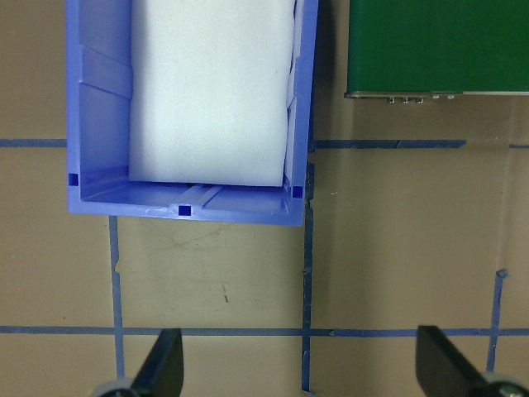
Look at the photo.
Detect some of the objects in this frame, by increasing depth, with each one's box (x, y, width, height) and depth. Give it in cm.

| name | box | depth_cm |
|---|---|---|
| blue plastic bin | [66, 0, 252, 226] | 34.7 |
| white foam sheet | [129, 0, 165, 186] | 41.6 |

